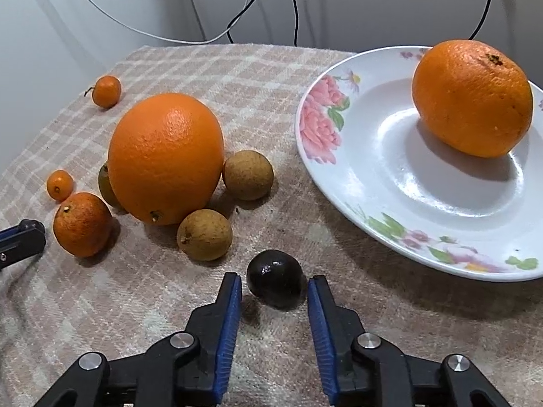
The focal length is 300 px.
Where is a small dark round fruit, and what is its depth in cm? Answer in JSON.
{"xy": [275, 278], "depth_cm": 11.5}
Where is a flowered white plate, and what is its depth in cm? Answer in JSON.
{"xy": [441, 211], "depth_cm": 13.4}
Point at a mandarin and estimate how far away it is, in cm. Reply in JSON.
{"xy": [82, 223], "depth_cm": 14.7}
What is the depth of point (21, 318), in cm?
14.3
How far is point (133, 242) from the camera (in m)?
0.165
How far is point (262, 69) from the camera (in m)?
0.262
